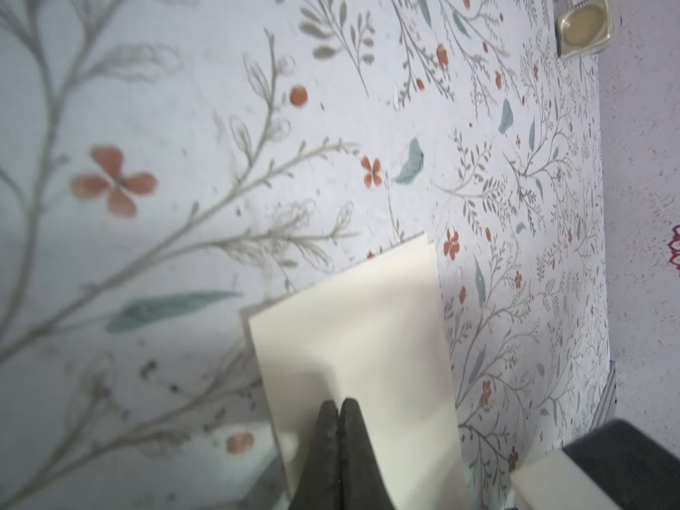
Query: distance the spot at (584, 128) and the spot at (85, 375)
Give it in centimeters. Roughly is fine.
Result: 56
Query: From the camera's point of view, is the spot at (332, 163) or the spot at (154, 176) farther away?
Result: spot at (332, 163)
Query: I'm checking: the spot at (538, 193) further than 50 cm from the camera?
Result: no
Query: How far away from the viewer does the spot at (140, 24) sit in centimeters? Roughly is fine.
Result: 7
